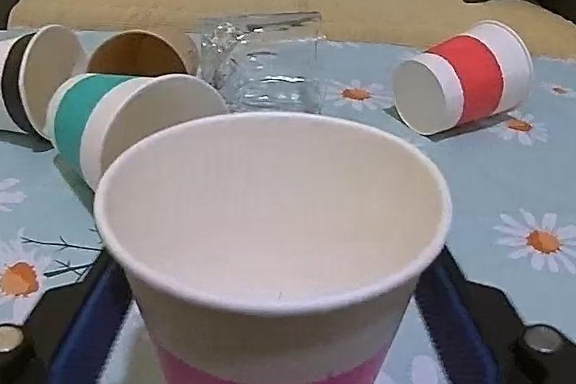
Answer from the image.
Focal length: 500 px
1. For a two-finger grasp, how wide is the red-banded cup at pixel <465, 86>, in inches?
2.4 inches.
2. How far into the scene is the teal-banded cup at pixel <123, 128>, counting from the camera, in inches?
8.0 inches.
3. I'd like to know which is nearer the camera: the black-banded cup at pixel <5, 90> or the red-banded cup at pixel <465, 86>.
The black-banded cup.
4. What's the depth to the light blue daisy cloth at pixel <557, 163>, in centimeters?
30.0 centimeters.
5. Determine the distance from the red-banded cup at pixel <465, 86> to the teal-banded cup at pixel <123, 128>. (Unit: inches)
8.8 inches.
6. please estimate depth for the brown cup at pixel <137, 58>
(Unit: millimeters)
307 millimeters.
